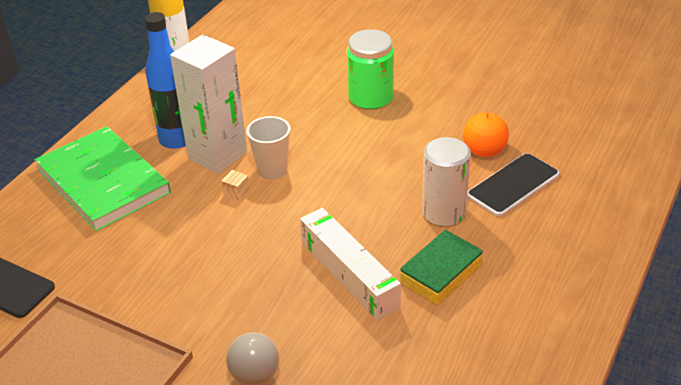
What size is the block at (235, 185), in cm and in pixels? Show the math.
Physical size ≈ 4.4 cm
Edges: (222, 180), (248, 190)
Apparent size = √((248 - 222)² + (190 - 180)²) = 28 px
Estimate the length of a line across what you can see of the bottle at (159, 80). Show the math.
Physical size ≈ 4.3 cm
Edges: (147, 82), (173, 79)
Apparent size = √((173 - 147)² + (82 - 79)²) = 26 px
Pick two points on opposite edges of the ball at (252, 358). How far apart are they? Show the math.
Physical size ≈ 6.4 cm
Edges: (226, 358), (279, 358)
Apparent size = 279 - 226 = 53 px
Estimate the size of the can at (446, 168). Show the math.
Physical size ≈ 13.2 cm
Edges: (443, 225), (448, 137)
Apparent size = √((448 - 443)² + (225 - 137)²) = 88 px
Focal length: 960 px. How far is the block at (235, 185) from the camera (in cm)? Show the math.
Depth = focal length · physical size / apparent size = 960 · 4.4 / 28 = 150.9 cm
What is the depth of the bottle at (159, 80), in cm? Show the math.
Depth = focal length · physical size / apparent size = 960 · 4.3 / 26 = 158.8 cm
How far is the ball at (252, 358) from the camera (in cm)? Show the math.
Depth = focal length · physical size / apparent size = 960 · 6.4 / 53 = 115.9 cm
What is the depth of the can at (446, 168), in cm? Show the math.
Depth = focal length · physical size / apparent size = 960 · 13.2 / 88 = 144.0 cm
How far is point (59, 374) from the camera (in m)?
1.234
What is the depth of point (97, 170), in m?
1.515
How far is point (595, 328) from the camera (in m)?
1.269
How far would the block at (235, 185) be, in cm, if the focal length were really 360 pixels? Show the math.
Depth = focal length · physical size / apparent size = 360 · 4.4 / 28 = 56.6 cm
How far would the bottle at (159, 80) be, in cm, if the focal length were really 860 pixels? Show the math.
Depth = focal length · physical size / apparent size = 860 · 4.3 / 26 = 142.2 cm
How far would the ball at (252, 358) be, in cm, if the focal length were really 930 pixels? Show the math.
Depth = focal length · physical size / apparent size = 930 · 6.4 / 53 = 112.3 cm
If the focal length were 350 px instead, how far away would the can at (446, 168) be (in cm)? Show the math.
Depth = focal length · physical size / apparent size = 350 · 13.2 / 88 = 52.5 cm
